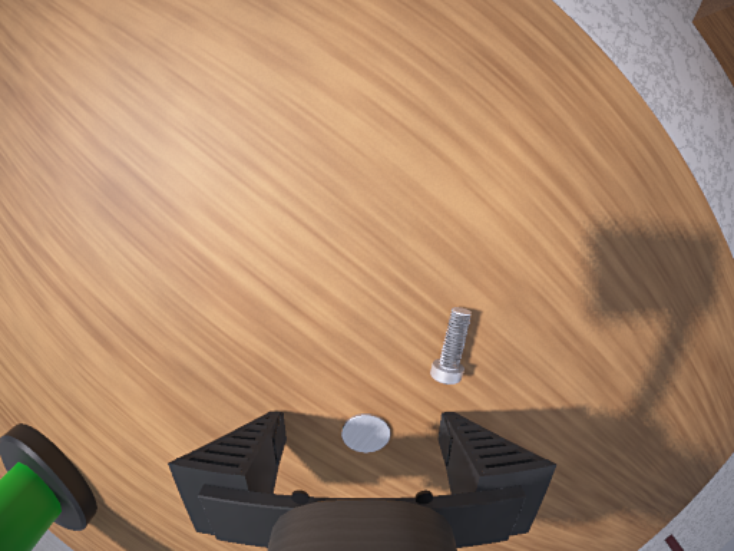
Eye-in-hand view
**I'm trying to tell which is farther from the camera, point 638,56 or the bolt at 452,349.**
point 638,56

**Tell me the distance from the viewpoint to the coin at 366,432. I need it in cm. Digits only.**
14.3

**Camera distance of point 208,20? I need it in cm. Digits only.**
10.6

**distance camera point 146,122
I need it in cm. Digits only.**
11.5

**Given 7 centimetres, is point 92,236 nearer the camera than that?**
no

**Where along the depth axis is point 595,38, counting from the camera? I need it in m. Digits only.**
0.701

